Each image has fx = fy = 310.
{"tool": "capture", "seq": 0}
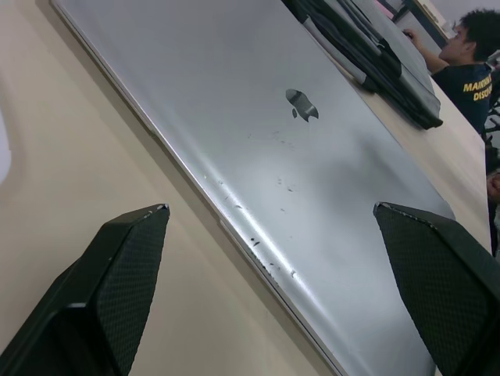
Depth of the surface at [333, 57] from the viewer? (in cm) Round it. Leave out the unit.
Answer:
37
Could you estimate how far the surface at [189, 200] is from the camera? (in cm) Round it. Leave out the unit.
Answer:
13
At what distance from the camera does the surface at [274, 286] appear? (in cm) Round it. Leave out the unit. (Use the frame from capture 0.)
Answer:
14
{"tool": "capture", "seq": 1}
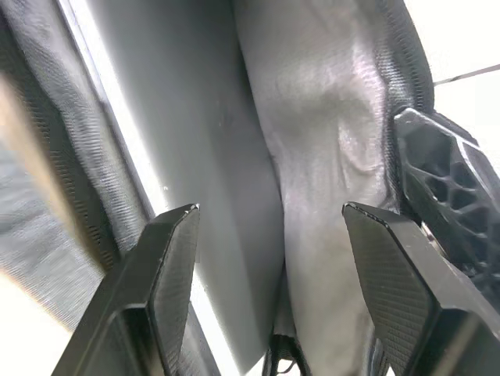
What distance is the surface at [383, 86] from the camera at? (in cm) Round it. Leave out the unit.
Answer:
11
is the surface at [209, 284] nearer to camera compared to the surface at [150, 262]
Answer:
No.
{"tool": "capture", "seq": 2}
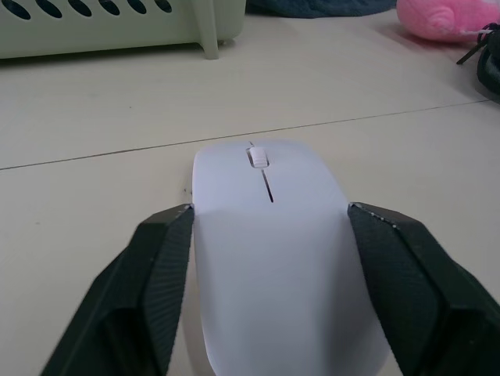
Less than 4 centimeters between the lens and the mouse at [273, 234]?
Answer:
No.
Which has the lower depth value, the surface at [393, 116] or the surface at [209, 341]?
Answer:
surface at [209, 341]
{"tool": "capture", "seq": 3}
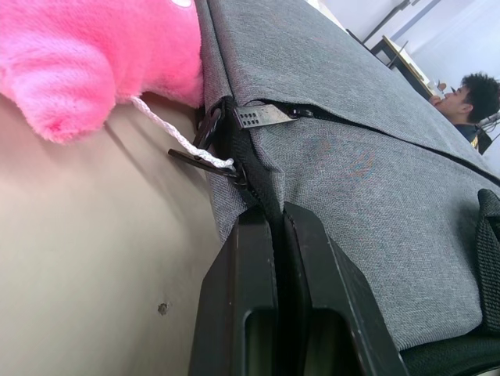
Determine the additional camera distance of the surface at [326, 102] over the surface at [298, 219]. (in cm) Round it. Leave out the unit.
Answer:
5
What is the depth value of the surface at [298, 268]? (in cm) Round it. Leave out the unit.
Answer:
6
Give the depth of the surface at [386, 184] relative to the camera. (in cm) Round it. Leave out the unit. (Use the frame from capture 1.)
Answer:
12
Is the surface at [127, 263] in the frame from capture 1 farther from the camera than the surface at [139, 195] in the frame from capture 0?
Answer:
No.
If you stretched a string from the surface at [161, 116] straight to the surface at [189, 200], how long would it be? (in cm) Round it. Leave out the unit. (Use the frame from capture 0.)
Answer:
4
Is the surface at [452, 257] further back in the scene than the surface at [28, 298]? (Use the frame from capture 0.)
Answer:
No.
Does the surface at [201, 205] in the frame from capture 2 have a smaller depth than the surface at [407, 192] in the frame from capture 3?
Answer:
Yes.
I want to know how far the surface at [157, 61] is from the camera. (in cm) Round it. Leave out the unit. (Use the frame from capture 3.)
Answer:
10
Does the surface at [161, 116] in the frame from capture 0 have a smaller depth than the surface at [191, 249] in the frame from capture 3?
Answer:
No.
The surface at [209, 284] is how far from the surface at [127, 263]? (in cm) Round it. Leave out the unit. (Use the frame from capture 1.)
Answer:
8
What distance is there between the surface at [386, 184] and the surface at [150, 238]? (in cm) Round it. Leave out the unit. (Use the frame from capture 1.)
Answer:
9
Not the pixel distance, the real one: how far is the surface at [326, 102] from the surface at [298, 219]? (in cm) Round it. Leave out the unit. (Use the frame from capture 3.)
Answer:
7
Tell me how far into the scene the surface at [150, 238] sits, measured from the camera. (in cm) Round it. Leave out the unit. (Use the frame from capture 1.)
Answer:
7
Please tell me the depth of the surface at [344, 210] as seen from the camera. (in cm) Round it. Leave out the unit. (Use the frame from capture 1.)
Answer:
10
